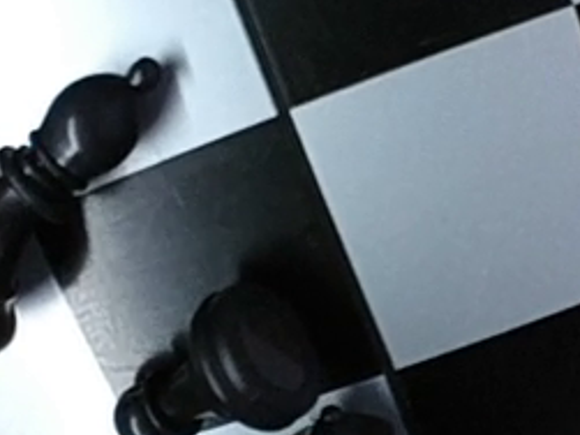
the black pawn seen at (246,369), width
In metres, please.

0.012 m

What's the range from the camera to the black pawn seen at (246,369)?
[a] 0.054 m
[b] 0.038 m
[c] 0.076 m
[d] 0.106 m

[c]

